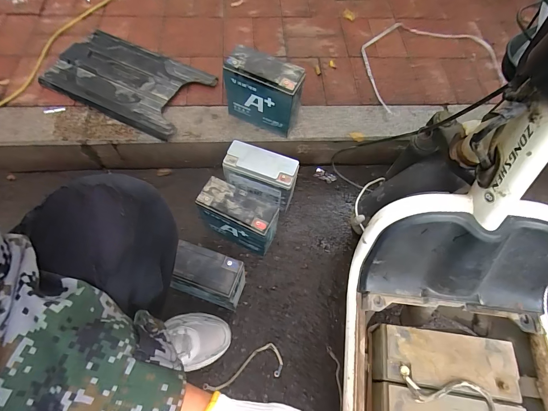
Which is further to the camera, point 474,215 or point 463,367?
point 463,367

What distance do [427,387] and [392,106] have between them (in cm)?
72.2

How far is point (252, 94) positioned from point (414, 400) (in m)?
0.656

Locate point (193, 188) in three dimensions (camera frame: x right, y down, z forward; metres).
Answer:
(-0.247, -0.052, 0.911)

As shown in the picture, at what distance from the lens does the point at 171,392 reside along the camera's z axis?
25.0 centimetres

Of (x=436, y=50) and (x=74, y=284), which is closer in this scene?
(x=74, y=284)

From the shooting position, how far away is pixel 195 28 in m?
0.901

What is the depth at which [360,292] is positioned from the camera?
1.527 feet

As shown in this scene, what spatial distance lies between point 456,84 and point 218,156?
0.807 metres

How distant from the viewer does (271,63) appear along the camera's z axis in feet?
2.187

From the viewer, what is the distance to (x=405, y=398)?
39.9 cm

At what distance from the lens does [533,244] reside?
14.28 inches

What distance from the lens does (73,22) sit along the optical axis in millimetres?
900

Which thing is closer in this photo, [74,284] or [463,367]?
[74,284]

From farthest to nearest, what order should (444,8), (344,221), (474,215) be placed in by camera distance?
(444,8)
(344,221)
(474,215)

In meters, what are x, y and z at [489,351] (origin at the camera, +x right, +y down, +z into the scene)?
(0.302, 0.204, 0.416)

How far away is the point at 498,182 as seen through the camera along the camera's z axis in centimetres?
30.9

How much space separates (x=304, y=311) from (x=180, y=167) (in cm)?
52.9

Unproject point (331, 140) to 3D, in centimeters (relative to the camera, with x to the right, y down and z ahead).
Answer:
(15.7, -17.9, 81.6)

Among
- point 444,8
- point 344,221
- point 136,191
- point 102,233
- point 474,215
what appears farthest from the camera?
point 444,8

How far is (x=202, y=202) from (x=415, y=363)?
0.493m

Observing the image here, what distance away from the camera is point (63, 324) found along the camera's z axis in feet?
0.759

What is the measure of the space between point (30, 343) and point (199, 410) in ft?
0.468
